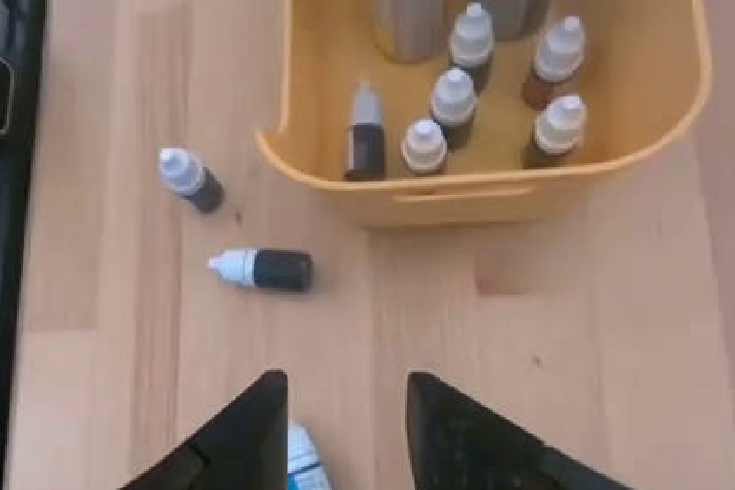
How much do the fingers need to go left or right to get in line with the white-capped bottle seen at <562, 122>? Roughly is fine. right: 0.09 metres
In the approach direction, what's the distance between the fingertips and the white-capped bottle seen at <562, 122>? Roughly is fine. 0.13 metres
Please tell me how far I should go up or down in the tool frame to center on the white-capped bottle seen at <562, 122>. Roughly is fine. up: 0.05 metres
